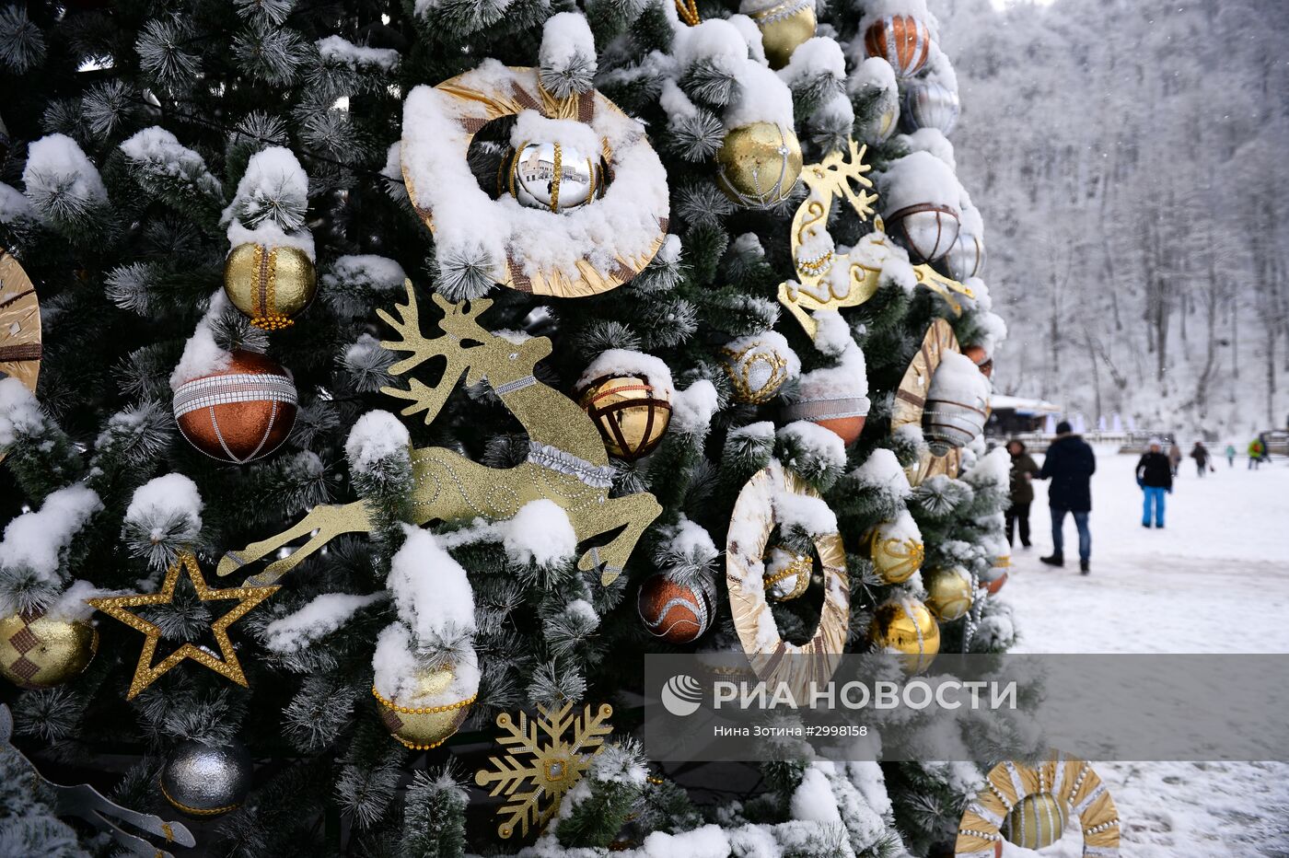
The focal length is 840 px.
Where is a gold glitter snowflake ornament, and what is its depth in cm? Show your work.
Position in the image: (541, 763)
Endpoints: (496, 831), (602, 703)
Span in the image = √((602 − 496)² + (831 − 703)²) = 166 px
Physical span ≈ 23.2 cm
Depth = focal length × physical span / span in the image = 840 × 23.2 / 166 = 117.4 cm
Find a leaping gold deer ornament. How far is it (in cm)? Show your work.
Position in the image: (474, 482)
Endpoints: (219, 563), (648, 493)
Span in the image = √((648 − 219)² + (563 − 493)²) = 435 px
Physical span ≈ 60.4 cm
Depth = focal length × physical span / span in the image = 840 × 60.4 / 435 = 116.6 cm
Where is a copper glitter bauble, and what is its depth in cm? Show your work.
Position in the image: (238, 409)
Endpoints: (179, 429), (294, 389)
Span in the image = √((294 − 179)² + (429 − 389)²) = 122 px
Physical span ≈ 15.1 cm
Depth = focal length × physical span / span in the image = 840 × 15.1 / 122 = 104.0 cm
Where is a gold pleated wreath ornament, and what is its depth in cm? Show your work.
Position in the image: (531, 223)
Endpoints: (405, 118), (657, 249)
Span in the image = √((657 − 405)² + (249 − 118)²) = 284 px
Physical span ≈ 38.1 cm
Depth = focal length × physical span / span in the image = 840 × 38.1 / 284 = 112.7 cm
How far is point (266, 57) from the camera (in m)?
1.051
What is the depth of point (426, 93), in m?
1.092
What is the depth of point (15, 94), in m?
1.293
